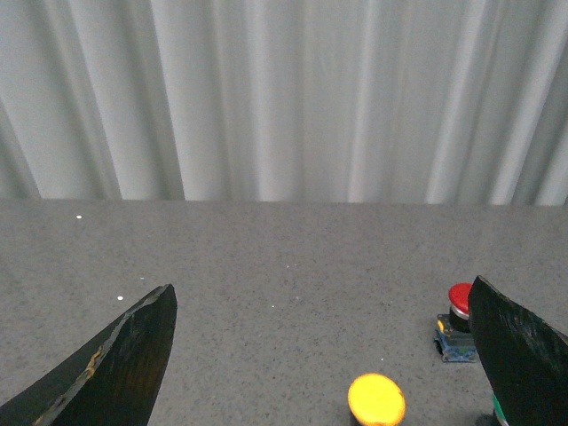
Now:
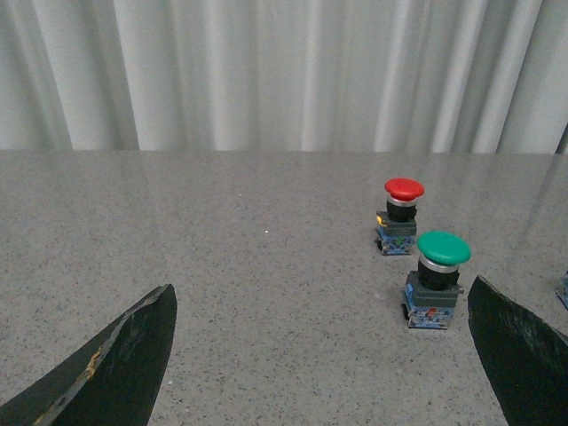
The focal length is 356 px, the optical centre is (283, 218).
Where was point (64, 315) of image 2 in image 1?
out of view
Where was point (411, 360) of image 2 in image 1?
out of view
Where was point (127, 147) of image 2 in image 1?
[173, 198]
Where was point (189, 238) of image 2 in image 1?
[237, 327]
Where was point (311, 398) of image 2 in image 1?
out of view
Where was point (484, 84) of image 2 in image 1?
[554, 134]
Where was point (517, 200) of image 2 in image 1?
out of view
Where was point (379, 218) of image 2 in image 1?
[440, 324]
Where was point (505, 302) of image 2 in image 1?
on the gripper
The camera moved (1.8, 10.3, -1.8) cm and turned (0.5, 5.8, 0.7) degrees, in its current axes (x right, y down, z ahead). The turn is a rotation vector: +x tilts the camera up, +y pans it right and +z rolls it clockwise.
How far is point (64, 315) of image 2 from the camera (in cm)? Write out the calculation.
In image 1: out of view, so can't triangulate
Depth by eye ~ 29.6 cm
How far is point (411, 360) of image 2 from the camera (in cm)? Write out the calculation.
In image 1: out of view, so can't triangulate
Depth by eye ~ 25.9 cm
